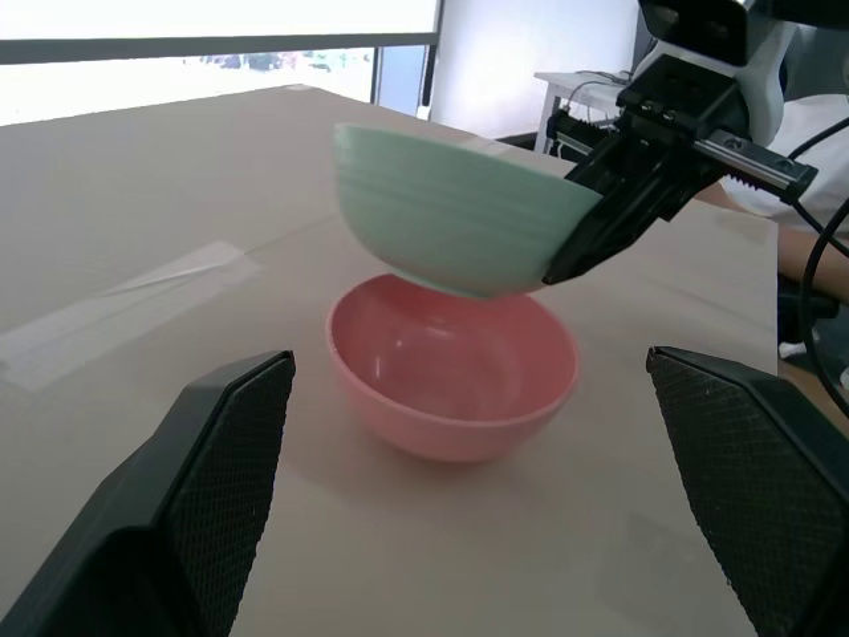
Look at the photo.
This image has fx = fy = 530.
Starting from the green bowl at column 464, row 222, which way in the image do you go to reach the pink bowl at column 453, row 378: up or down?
Down
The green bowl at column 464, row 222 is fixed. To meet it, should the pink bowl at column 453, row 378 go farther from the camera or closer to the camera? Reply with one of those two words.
Closer
